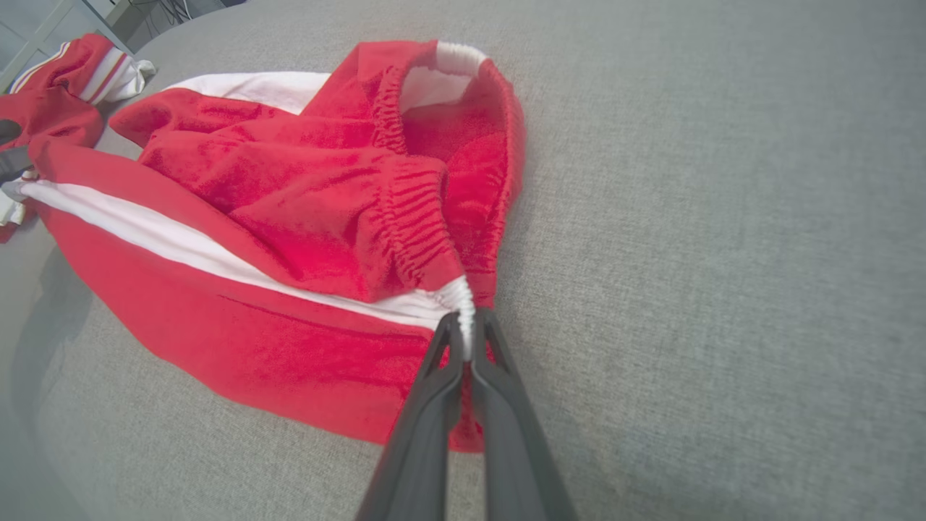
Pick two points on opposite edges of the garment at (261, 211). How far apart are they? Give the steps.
True size ≈ 17.3 cm
Edge pixels: (219, 393), (294, 72)
Apparent size = sqrt((294 - 219)^2 + (393 - 72)^2) = 330 px
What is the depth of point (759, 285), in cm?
11.6
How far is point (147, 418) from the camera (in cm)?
17.6
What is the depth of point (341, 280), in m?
0.14
